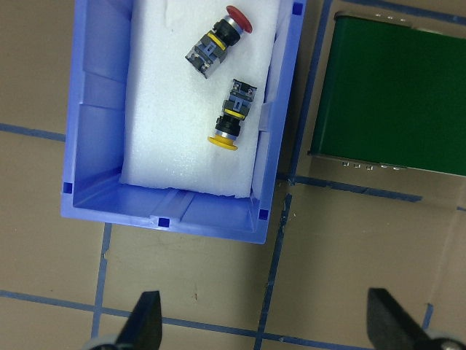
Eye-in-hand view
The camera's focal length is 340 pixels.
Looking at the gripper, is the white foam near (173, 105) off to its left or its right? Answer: left
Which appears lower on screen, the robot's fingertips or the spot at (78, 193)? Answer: the robot's fingertips
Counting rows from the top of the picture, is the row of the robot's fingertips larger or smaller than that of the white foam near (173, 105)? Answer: larger
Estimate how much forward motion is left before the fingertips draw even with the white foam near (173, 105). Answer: 27.2 cm
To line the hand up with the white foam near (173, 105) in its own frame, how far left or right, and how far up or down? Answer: left 9.0 cm and up 11.5 cm
